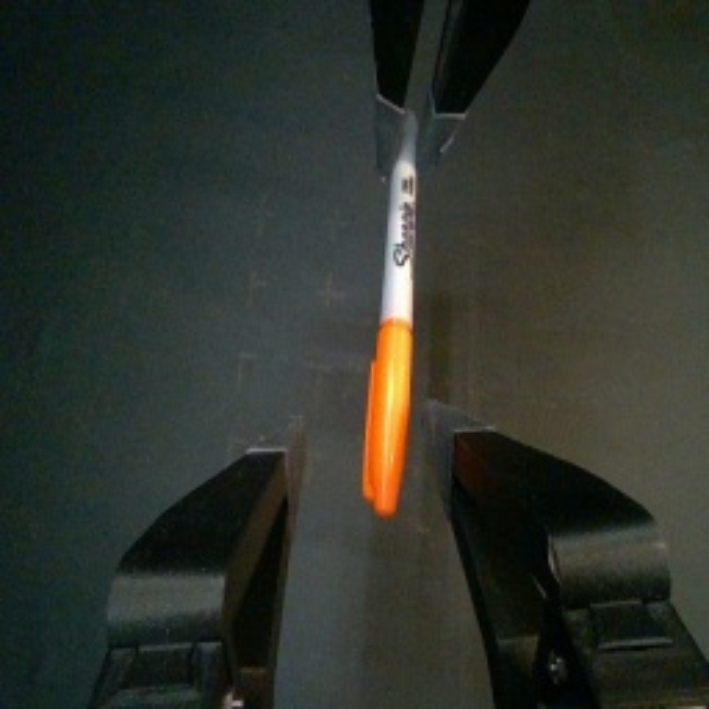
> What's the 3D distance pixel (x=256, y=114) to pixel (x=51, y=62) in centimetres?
17.7
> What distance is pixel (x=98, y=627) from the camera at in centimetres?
24.9
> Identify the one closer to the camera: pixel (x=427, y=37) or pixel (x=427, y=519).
pixel (x=427, y=519)
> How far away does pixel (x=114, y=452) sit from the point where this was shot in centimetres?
27.2
